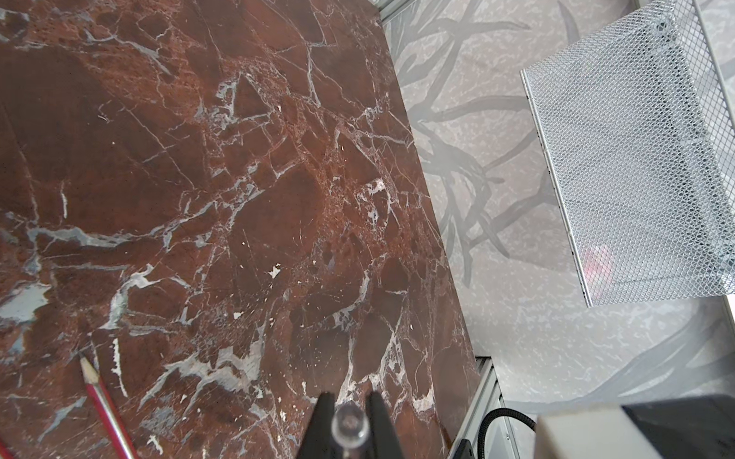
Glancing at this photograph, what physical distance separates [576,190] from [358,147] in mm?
337

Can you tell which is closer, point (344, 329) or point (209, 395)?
point (209, 395)

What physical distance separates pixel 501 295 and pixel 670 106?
37.1 cm

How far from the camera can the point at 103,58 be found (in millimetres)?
200

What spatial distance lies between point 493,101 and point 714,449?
24.47 inches

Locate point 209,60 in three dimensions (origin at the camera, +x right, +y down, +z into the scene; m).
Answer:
(-0.141, -0.140, 0.269)

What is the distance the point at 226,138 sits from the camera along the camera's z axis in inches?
10.43

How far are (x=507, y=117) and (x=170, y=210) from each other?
0.584 m

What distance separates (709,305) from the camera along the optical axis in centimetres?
49.3

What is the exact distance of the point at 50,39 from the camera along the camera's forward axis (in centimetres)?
17.8

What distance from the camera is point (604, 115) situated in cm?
48.5

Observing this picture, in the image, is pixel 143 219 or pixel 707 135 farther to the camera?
pixel 707 135

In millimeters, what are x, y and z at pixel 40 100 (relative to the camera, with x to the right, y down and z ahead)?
(-190, -70, 168)

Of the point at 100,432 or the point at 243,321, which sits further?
the point at 243,321

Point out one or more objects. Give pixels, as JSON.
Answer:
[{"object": "clear cap", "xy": [350, 428]}]

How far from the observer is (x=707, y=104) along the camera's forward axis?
0.425m

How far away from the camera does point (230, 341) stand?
0.227 meters

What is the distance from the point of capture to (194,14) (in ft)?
0.877
